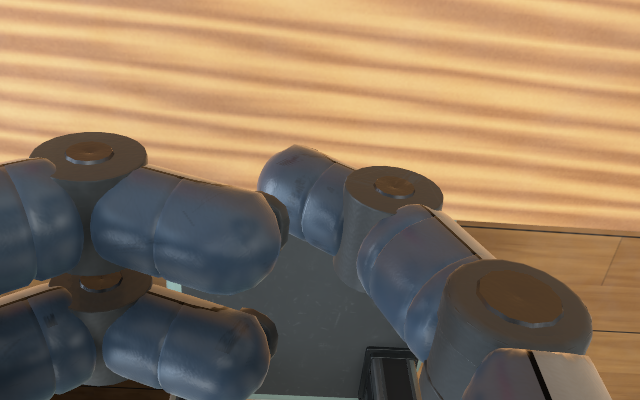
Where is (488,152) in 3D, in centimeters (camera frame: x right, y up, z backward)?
(9.4, 2.7, -33.7)

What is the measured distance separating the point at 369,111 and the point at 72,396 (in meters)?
1.510

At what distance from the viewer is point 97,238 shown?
84 millimetres

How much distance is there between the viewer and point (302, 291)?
105.1cm

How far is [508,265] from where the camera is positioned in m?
0.091

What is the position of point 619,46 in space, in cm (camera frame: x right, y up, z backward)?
(15.2, 7.8, -30.7)

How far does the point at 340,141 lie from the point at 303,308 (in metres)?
0.774

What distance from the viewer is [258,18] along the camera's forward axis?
0.296 meters

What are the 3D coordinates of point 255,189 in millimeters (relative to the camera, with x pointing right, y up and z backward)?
(-37, 6, -347)

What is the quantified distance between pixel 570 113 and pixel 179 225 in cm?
29.4

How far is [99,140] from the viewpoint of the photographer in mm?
92

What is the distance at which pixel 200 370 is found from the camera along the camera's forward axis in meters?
0.091

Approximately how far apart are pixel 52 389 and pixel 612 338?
162.0 cm

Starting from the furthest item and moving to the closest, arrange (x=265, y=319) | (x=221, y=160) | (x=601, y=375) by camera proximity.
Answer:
(x=601, y=375), (x=221, y=160), (x=265, y=319)

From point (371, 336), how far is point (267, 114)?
33.49 inches

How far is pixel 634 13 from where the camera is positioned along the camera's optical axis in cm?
29.8

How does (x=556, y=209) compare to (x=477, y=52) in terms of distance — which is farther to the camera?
(x=556, y=209)

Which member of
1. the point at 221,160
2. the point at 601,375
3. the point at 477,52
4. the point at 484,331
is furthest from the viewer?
the point at 601,375

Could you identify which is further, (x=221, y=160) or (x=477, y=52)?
(x=221, y=160)

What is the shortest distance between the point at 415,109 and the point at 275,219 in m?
0.249

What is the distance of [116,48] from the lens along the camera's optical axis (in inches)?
11.90

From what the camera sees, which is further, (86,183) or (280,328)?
(280,328)

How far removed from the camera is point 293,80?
1.027 ft
